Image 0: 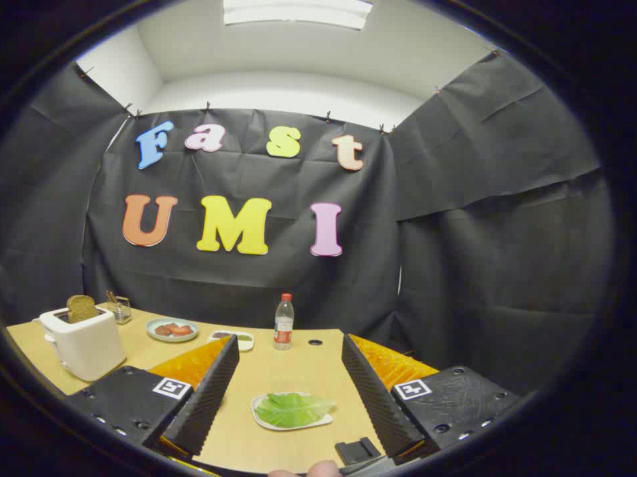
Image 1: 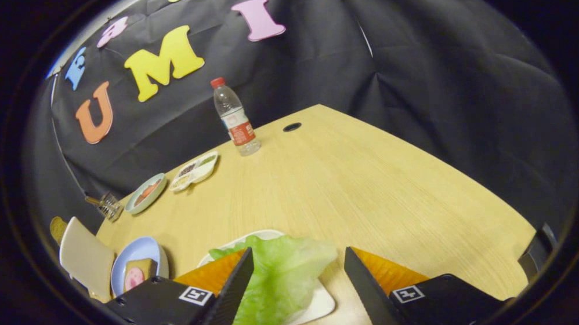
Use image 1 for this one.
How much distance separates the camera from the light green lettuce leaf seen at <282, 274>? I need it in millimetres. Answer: 142 millimetres
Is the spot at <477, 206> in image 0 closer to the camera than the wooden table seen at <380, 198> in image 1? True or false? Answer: false
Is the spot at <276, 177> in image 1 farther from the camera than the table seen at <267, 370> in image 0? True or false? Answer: false
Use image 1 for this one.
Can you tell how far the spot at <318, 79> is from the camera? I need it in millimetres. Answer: 747 millimetres
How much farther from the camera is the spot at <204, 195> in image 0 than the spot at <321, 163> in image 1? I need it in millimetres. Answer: 640 millimetres
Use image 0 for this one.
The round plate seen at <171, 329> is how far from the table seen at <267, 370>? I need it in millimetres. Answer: 405 millimetres
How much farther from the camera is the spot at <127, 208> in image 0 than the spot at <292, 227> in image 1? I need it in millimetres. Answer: 574 millimetres
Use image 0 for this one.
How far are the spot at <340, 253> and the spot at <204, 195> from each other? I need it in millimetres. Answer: 776 millimetres
